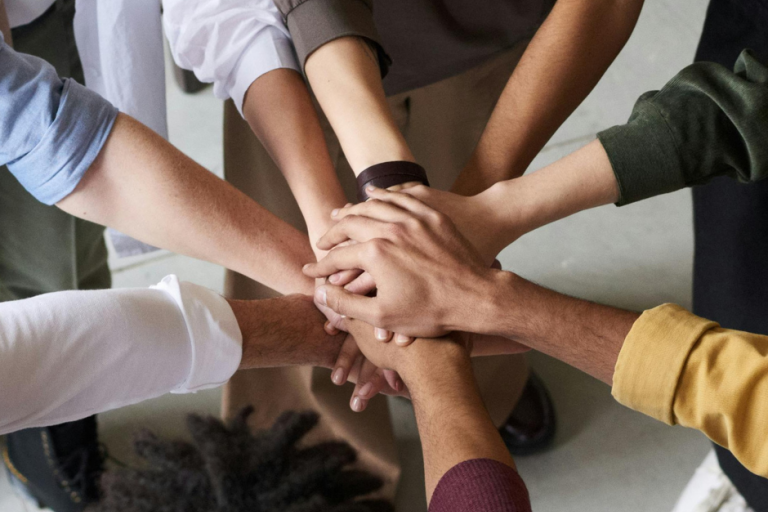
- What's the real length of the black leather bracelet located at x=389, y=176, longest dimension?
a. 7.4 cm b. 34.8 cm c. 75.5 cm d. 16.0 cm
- a
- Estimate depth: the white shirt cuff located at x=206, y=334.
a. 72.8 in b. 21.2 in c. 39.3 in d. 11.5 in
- c
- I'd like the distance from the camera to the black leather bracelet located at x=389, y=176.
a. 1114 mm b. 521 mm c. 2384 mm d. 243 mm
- a
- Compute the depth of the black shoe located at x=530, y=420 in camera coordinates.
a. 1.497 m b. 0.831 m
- a
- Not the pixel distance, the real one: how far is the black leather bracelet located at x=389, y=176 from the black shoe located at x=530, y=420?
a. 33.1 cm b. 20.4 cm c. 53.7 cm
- c
